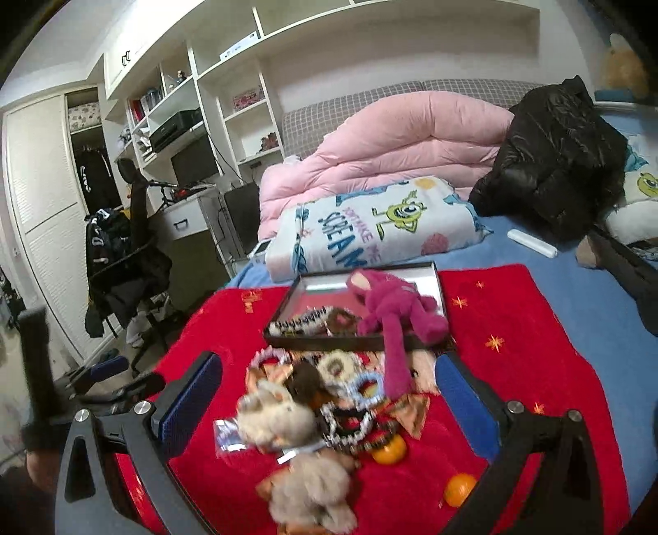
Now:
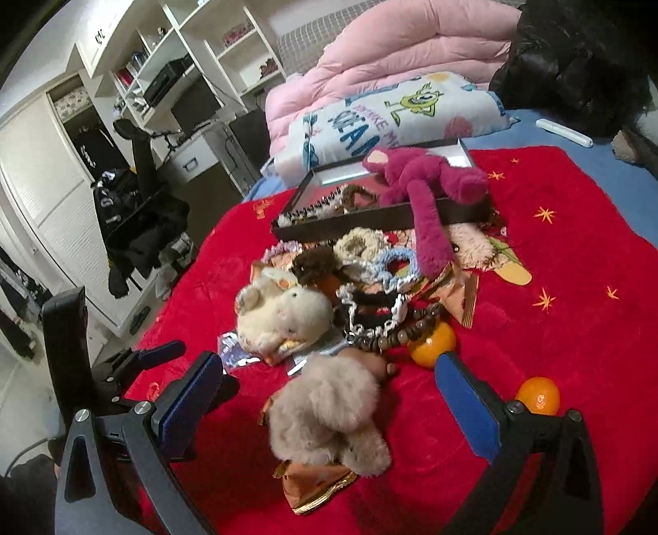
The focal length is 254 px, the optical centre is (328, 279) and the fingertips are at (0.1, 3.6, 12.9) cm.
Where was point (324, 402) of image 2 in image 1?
[315, 488]
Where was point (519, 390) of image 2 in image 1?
[449, 481]
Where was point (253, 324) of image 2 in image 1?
[252, 424]
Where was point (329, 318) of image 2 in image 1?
[313, 426]
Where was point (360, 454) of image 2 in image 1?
[336, 519]
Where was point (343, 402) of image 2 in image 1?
[327, 488]
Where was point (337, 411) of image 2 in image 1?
[324, 494]
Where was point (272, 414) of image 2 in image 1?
[275, 493]
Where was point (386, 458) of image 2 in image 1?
[354, 522]
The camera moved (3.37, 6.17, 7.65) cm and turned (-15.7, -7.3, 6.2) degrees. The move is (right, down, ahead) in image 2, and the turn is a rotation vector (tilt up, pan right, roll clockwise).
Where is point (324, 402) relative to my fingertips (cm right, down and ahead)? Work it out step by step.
In image 1: (315, 488)
Lens distortion: significant, but it mostly cancels in the depth
Corrected for the turn = (315, 488) rotated by (15.7, 7.3, -6.2) degrees = (363, 390)
Parallax in x = 363 − 324 = 39 px
Pixels from centre = 363 − 328 = 35 px
Depth = (focal length × move right − pixels from centre × move ahead) / parallax = (254 × 3.37 − 35 × 7.65) / 39 = (855.98 − 267.75) / 39 = 588.23 / 39 = 15.1 cm
Right of the camera ≈ -0.2 cm
Down from the camera ≈ 8.0 cm
Offset = (right, down, depth) − fingertips = (-0.2, 8.0, 15.1) − (0.1, 3.6, 12.9) = (-0.3, 4.4, 2.2) cm
Between the fingers? no
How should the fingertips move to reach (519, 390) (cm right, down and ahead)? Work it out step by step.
In image 1: (449, 481)
Lens distortion: too large to triangulate
Depth by eye ≈ 12.9 cm
Right of the camera ≈ 13.5 cm
Down from the camera ≈ 7.9 cm
Offset = (right, down, depth) − fingertips = (13.5, 7.9, 12.9) − (0.1, 3.6, 12.9) = (13.4, 4.3, 0.0) cm
Between the fingers? no
